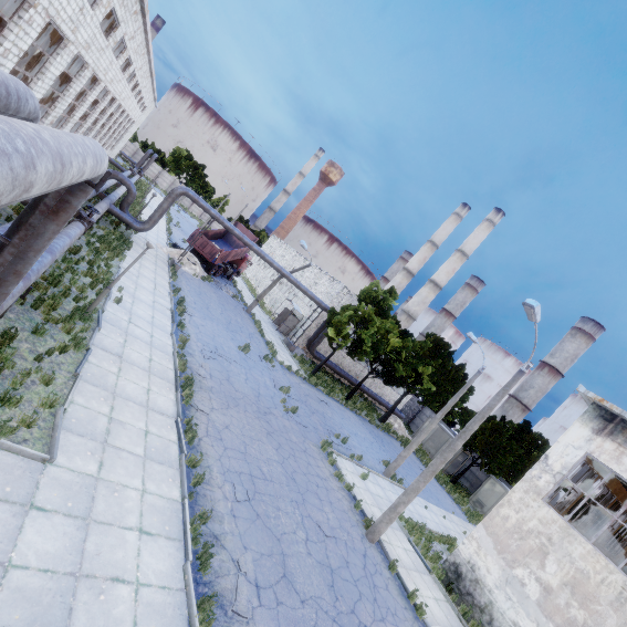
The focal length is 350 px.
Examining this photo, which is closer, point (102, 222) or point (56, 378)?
point (56, 378)

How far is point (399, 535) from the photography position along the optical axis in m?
15.7

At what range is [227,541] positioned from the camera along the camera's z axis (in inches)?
330

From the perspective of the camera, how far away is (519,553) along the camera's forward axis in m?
13.6

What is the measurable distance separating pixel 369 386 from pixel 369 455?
18307mm

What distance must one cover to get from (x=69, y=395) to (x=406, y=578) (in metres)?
12.9

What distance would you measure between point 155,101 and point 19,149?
59887 millimetres

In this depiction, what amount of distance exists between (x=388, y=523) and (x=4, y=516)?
1179cm

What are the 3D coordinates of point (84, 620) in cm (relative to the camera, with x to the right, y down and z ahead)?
(-334, 450, 521)

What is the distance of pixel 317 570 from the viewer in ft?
32.3

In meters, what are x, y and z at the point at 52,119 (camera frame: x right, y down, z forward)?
(-14.10, -10.46, 19.33)

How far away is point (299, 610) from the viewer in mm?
8172

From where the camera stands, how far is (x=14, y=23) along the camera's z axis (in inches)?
421

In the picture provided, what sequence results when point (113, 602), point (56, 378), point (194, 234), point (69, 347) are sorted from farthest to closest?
point (194, 234)
point (69, 347)
point (56, 378)
point (113, 602)

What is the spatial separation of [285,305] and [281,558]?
3218 cm

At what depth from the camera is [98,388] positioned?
31.6ft

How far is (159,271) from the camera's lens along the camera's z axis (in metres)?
23.4

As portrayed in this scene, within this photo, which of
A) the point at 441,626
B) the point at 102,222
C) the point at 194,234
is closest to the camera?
the point at 441,626

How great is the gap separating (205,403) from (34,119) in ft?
32.9

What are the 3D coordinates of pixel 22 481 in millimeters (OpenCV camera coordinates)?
(-5063, 2931, 6224)

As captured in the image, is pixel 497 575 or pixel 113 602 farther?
pixel 497 575

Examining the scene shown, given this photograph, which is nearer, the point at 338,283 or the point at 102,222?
the point at 102,222

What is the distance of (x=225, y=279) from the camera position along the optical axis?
3944 centimetres
